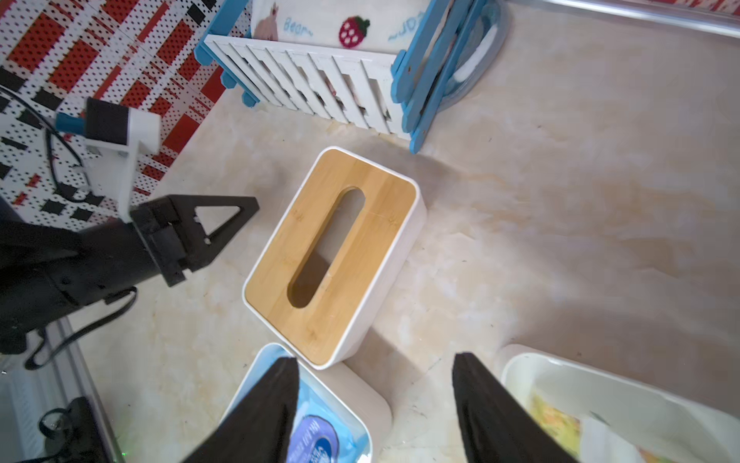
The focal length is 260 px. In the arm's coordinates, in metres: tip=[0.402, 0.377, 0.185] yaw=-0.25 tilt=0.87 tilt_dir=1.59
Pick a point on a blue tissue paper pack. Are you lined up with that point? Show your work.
Blue tissue paper pack: at (317, 441)
Going straight down, the gripper lands at: (428, 350)
Gap right in the picture: about -0.084 m
Gap up in the picture: about -0.060 m
Picture right, in the arm's axes = (cos(yaw), sin(yaw)) = (cos(-0.25), sin(-0.25)) = (0.969, -0.247)
Picture up, in the arm's axes = (-sin(yaw), cos(yaw)) = (0.247, 0.969)
Move = gap right * picture right + gap up * picture up = -0.084 * (0.969, -0.247) + (-0.060) * (0.247, 0.969) = (-0.096, -0.037) m
Goal = tip + move = (0.402, 0.377) + (-0.096, -0.037) = (0.306, 0.340) m
Length of the move = sqrt((-0.096)^2 + (-0.037)^2) = 0.103 m
Lined up (within 0.02 m)? 0.103 >= 0.02, so no
